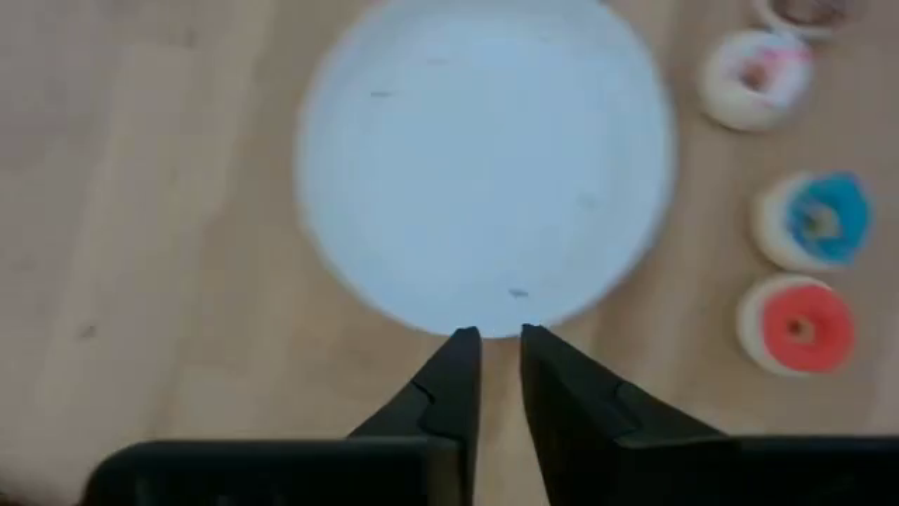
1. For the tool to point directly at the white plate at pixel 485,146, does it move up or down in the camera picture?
Up.
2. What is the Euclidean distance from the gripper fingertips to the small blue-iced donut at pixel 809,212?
0.207 m.
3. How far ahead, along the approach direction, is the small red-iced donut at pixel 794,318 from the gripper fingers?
0.103 m.
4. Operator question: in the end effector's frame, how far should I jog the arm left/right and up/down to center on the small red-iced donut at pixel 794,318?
Right: 0.158 m, then down: 0.049 m.
